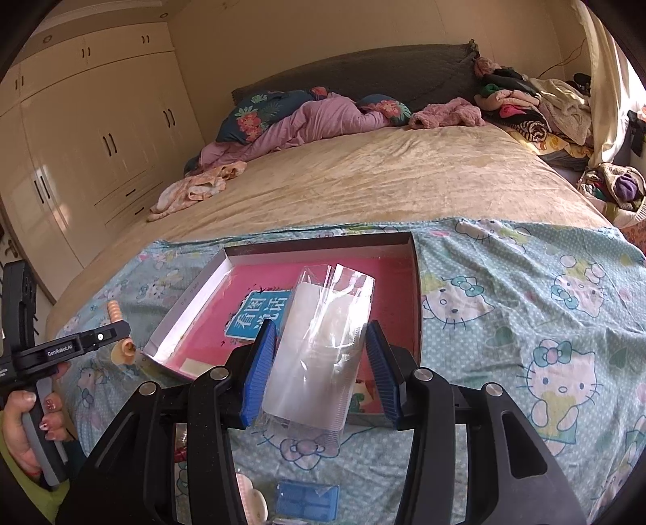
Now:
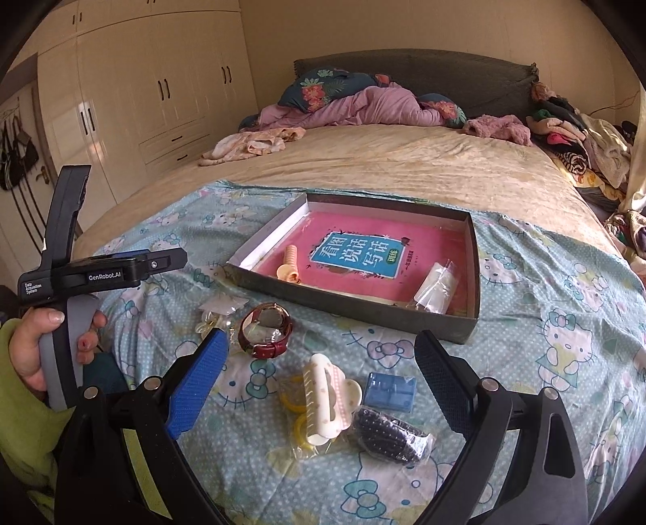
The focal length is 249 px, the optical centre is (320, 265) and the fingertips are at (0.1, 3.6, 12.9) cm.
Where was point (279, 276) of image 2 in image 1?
[192, 360]
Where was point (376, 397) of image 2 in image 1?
[287, 509]
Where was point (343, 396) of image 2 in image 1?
[250, 508]
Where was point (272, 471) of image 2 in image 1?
out of view
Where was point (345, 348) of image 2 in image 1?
[257, 448]
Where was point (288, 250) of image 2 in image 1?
[206, 322]
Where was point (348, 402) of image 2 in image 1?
[255, 514]
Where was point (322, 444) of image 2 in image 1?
out of view
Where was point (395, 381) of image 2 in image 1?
[306, 494]
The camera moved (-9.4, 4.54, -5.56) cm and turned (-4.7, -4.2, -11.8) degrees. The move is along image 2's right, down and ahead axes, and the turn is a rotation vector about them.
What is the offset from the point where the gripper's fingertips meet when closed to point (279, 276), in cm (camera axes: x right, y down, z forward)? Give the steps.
Match in image 1: (192, 360)
Lens distortion: too large to triangulate
Depth ≈ 30.1 cm
Right of the camera = (x − centre x) × depth / focal length = (279 − 320) × 30.1 / 249 = -5.0 cm
Down from the camera = (y − centre y) × depth / focal length = (276 − 265) × 30.1 / 249 = 1.3 cm
Offset = (right, down, depth) − fingertips = (-5.0, 1.3, 30.1) − (0.1, 3.6, 12.9) = (-5.1, -2.3, 17.2) cm
Is that point where the fingertips would close? no
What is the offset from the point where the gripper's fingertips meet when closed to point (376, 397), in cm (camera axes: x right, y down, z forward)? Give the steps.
Match in image 1: (287, 509)
Lens distortion: too large to triangulate
Depth ≈ 17.9 cm
Right of the camera ≈ 4.6 cm
Down from the camera ≈ 10.8 cm
Offset = (right, down, depth) − fingertips = (4.6, 10.8, 17.9) − (0.1, 3.6, 12.9) = (4.5, 7.2, 5.0) cm
Is that point where the fingertips would close? no
